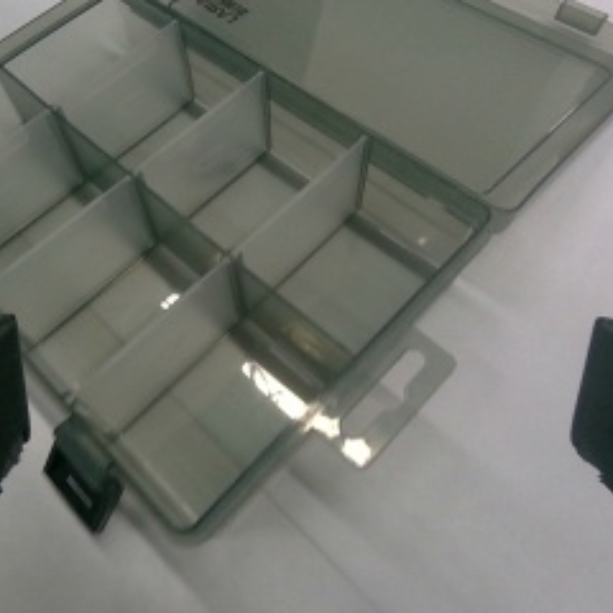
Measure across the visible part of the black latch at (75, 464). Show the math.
True span ≈ 2.6 cm
Edges: (55, 439), (113, 510)
Span in the image = sqrt((113 - 55)^2 + (510 - 439)^2) = 92 px
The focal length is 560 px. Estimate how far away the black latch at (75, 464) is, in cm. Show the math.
Distance from the camera = focal length * true span / span in the image = 560 * 2.6 / 92 = 15.8 cm
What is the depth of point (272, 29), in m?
0.277
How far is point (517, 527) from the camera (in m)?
0.167
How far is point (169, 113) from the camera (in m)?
0.251
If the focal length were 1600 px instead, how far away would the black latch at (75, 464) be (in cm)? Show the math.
Distance from the camera = focal length * true span / span in the image = 1600 * 2.6 / 92 = 45.2 cm
